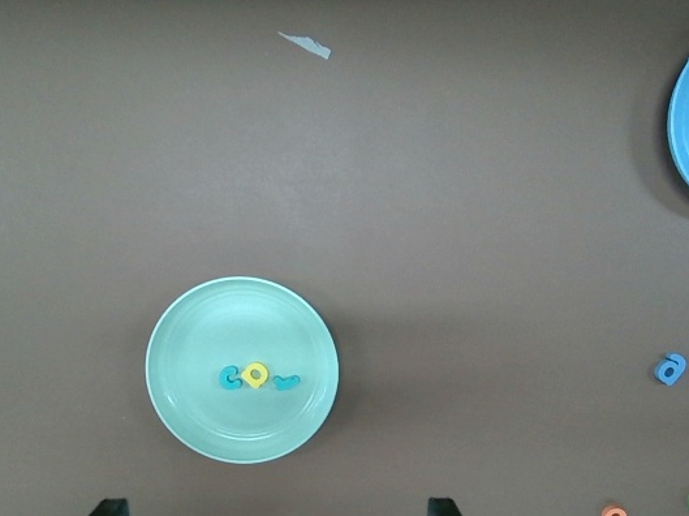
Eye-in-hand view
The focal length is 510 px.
Input: Shift the hand to face the green plate at (236, 322): how much over and up or down (cm)? No need to be exact. Leave out the unit. Positive means left and down.
Output: (+7, -3)
Input: Ignoring left-right and up-down, how far ahead of the fingers along the gripper's pointing direction is the green plate at (236, 322) (cm)? No need to be exact. Leave out the unit.
Output: 37
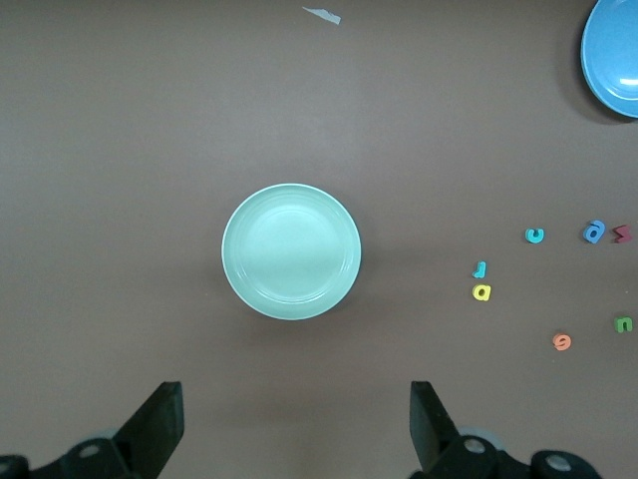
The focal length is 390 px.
Input: Shift the hand to face the green plate at (291, 244): how much over and up or down (cm)? No need to be exact. Leave out the unit. Count left and down as positive.
Output: (+4, -2)
Input: Ignoring left-right and up-down, how far ahead of the fingers along the gripper's pointing direction is the green plate at (291, 244) (cm)? No need to be exact. Leave out the unit.
Output: 41
